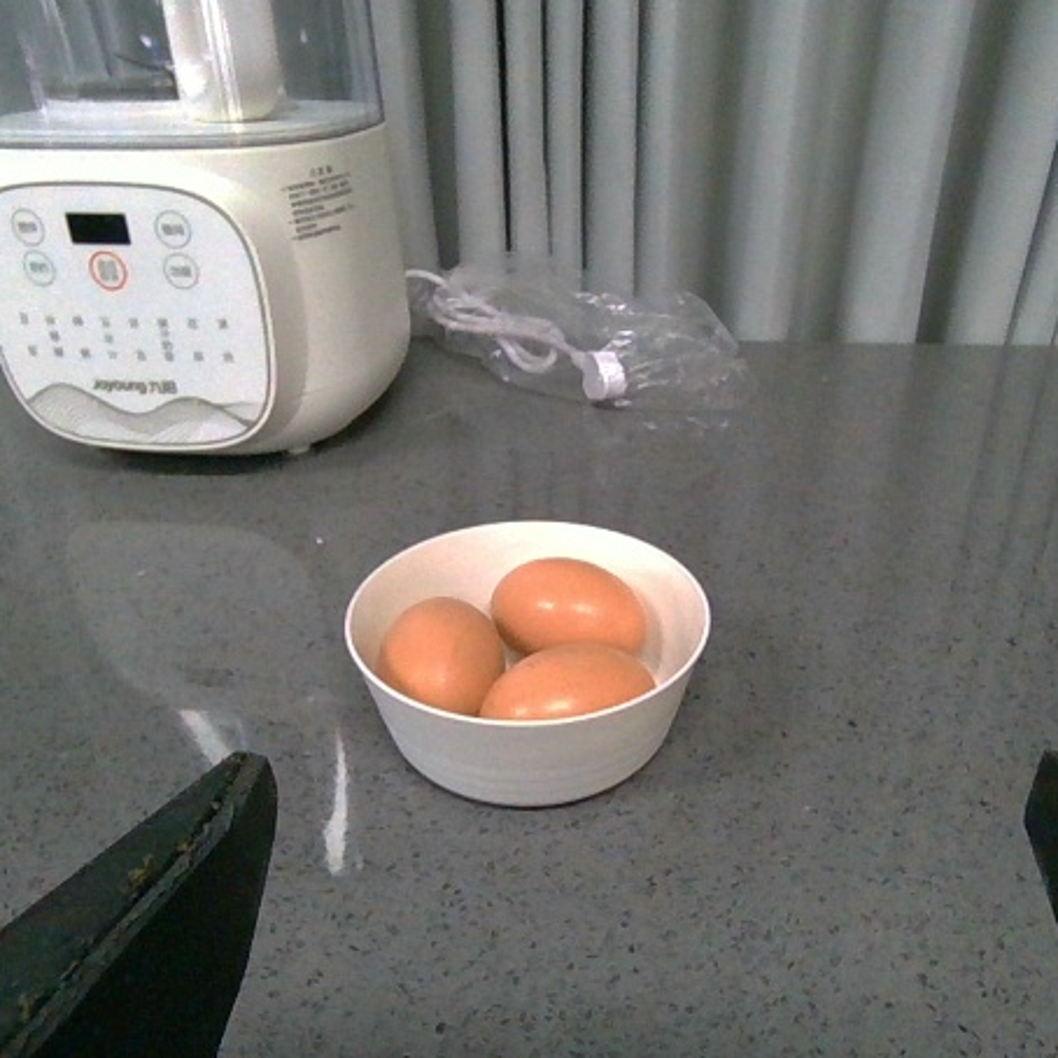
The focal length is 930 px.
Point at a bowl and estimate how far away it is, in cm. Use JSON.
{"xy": [481, 758], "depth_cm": 27.1}
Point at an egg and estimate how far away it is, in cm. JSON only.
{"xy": [441, 658], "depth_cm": 29.2}
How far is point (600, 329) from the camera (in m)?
0.605
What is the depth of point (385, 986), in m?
0.237
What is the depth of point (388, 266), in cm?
53.5
